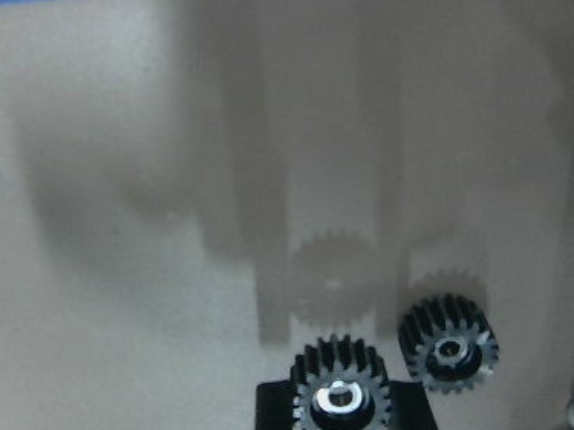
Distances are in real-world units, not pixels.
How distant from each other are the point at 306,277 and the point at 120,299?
4.3cm

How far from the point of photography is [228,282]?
6.49 inches

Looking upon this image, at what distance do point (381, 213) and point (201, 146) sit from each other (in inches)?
1.69

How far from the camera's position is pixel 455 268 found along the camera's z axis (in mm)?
167

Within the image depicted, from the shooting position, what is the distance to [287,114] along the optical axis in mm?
147

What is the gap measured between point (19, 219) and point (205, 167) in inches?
1.67

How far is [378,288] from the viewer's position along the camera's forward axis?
168 mm

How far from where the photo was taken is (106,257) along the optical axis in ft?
0.52

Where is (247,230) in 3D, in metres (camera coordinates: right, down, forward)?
(-0.009, 0.003, 0.159)

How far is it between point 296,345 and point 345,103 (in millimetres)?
62

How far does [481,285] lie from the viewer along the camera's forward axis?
16.9 cm

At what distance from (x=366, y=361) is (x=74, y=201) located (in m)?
0.07

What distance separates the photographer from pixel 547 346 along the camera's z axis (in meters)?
0.18

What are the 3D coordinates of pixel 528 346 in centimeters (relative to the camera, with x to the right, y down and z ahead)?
(6.0, 3.2, 17.8)

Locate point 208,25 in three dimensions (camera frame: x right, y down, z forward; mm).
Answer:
(-15, -37, 137)

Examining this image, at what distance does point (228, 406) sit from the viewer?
0.595 feet

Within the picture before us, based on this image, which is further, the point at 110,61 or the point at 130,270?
the point at 130,270

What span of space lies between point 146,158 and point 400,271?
64mm

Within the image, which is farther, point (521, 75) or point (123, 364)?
point (123, 364)

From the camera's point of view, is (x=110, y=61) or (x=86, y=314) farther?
(x=86, y=314)

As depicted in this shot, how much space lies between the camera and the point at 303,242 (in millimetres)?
161
